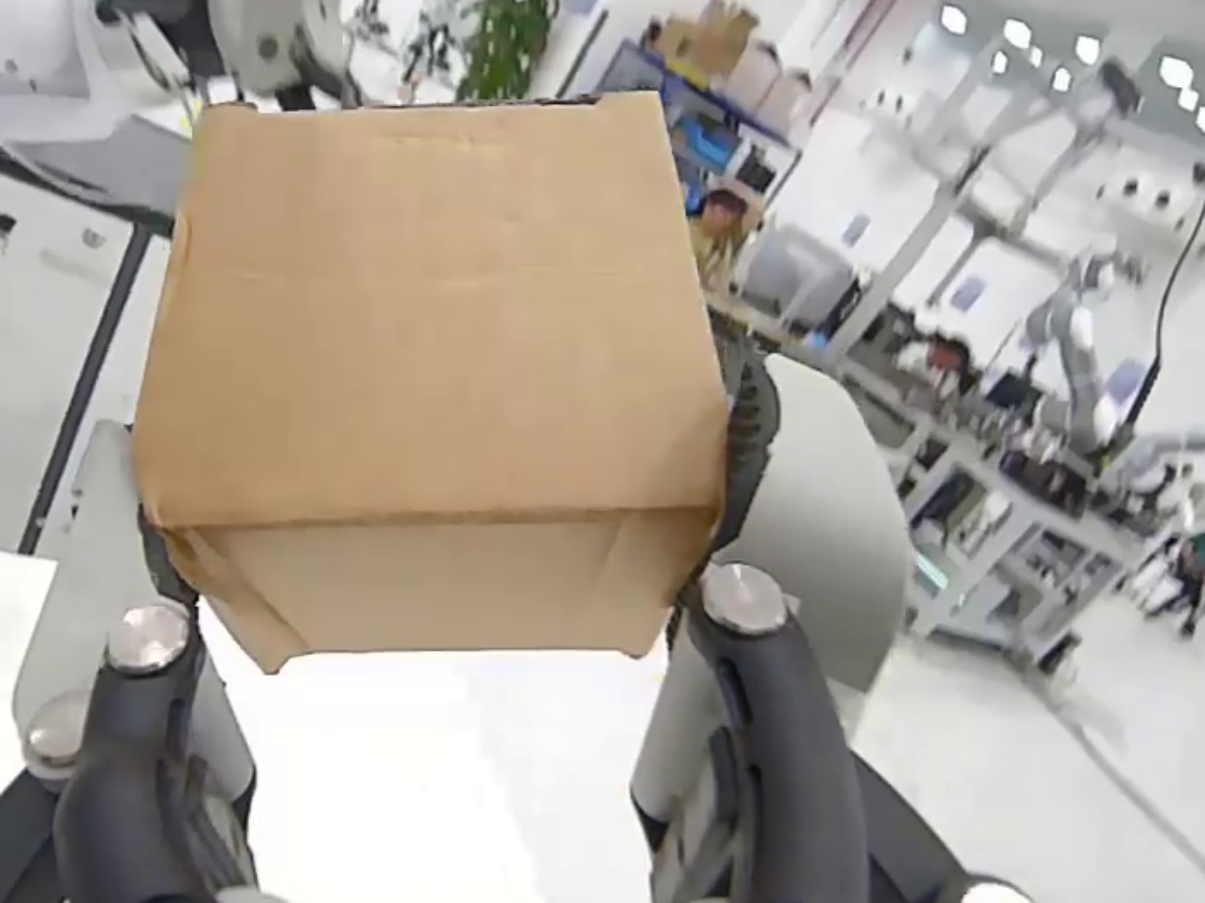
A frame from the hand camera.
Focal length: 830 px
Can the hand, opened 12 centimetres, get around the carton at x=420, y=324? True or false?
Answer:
True.
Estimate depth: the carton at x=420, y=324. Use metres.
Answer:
Somewhere near 0.108 metres.
